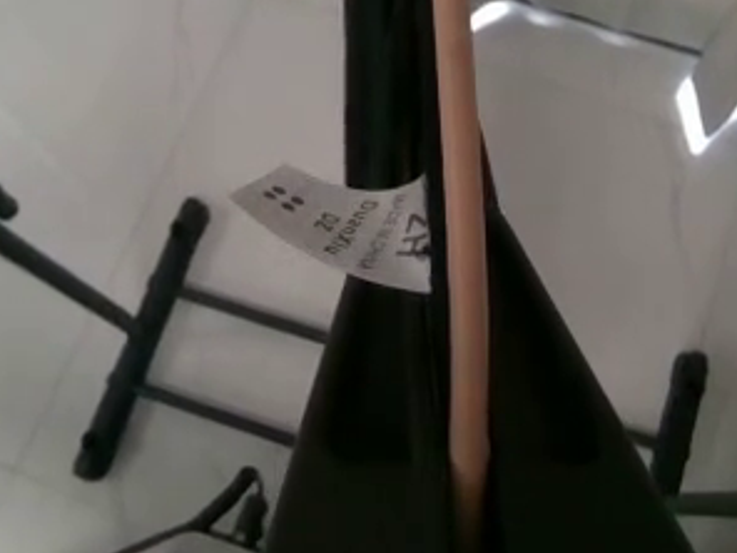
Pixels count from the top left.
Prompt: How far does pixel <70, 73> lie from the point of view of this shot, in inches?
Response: 48.4 in or so.

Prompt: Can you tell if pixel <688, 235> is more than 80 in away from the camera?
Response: nope

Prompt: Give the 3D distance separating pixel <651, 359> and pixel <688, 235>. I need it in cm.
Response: Roughly 18.6 cm in a straight line.

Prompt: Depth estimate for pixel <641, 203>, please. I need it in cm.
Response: Roughly 114.1 cm.

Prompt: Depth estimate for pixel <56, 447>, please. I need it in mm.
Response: Somewhere near 1086 mm.

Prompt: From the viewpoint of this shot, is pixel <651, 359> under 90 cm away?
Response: nope

